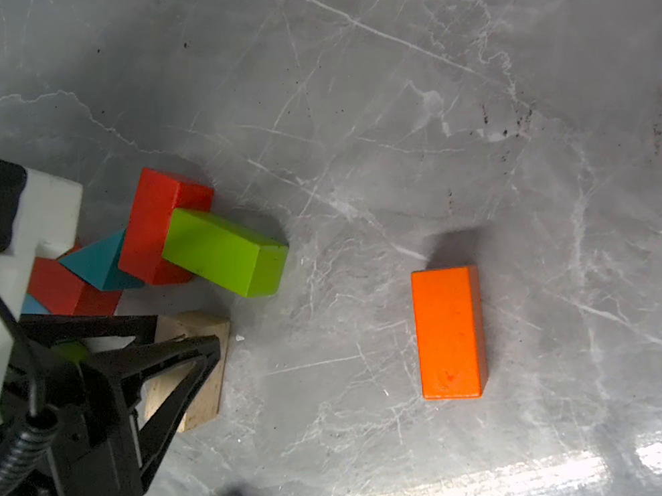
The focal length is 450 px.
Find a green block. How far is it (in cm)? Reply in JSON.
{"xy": [218, 250], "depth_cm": 25.3}
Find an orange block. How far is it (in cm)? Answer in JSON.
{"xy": [446, 292], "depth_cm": 21.9}
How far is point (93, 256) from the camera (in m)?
0.278
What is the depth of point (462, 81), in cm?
24.2
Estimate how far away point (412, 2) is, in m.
0.248
